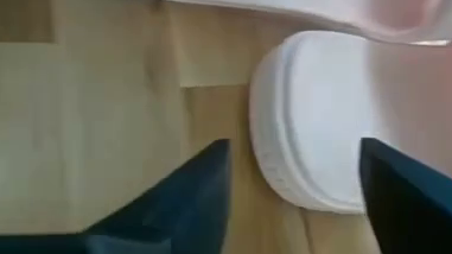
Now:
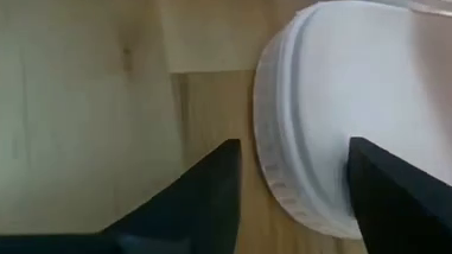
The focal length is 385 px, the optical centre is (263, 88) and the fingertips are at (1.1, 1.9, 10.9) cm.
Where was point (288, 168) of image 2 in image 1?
[281, 156]
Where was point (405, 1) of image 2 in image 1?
[359, 33]
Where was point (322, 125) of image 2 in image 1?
[305, 125]
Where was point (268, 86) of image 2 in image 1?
[264, 96]
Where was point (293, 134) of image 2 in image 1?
[285, 132]
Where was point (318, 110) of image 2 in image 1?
[302, 114]
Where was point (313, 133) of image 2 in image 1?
[299, 131]
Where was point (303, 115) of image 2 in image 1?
[292, 118]
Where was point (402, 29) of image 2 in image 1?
[360, 53]
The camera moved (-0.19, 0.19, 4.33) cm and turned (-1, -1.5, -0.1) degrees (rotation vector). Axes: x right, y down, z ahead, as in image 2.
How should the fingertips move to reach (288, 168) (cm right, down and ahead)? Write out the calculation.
In image 1: (281, 156)
Lens distortion: small
With the camera's turn undone = (281, 156) rotated by (1, 1.5, 0.1) degrees = (291, 149)
Shift in y = 149 - 168 = -19 px
Pixels from centre = 149 - 88 = 61 px
Depth = (focal length × move down - pixels from centre × move ahead) / shift = (385 × 0.19 - 61 × 4.33) / (-19) = (73.15 - 264.13) / (-19) = -190.98 / (-19) = 10.1 cm
Right of the camera = (x - centre x) × depth / focal length = (288 - 263) × 10.1 / 385 = 0.7 cm
Down from the camera = (y - centre y) × depth / focal length = (168 - 88) × 10.1 / 385 = 2.1 cm
Offset = (right, down, depth) - fingertips = (0.7, 2.1, 10.1) - (1.1, 1.9, 10.9) = (-0.4, 0.2, -0.8) cm
Would the fingertips close on that exact spot? yes
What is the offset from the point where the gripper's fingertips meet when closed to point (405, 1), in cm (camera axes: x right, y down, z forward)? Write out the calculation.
In image 1: (359, 33)
Lens distortion: small
With the camera's turn undone = (359, 33) rotated by (1, 1.5, 0.1) degrees = (370, 26)
Shift in x = 370 - 405 = -35 px
Pixels from centre = 370 - 263 = 107 px
Depth = (focal length × move right - pixels from centre × move ahead) / shift = (385 × (-0.19) - 107 × 4.33) / (-35) = (-73.15 - 463.31) / (-35) = -536.46 / (-35) = 15.3 cm
Right of the camera = (x - centre x) × depth / focal length = (405 - 263) × 15.3 / 385 = 5.6 cm
Down from the camera = (y - centre y) × depth / focal length = (1 - 88) × 15.3 / 385 = -3.5 cm
Offset = (right, down, depth) - fingertips = (5.6, -3.5, 15.3) - (1.1, 1.9, 10.9) = (4.5, -5.4, 4.4) cm
Would the fingertips close on that exact spot? no
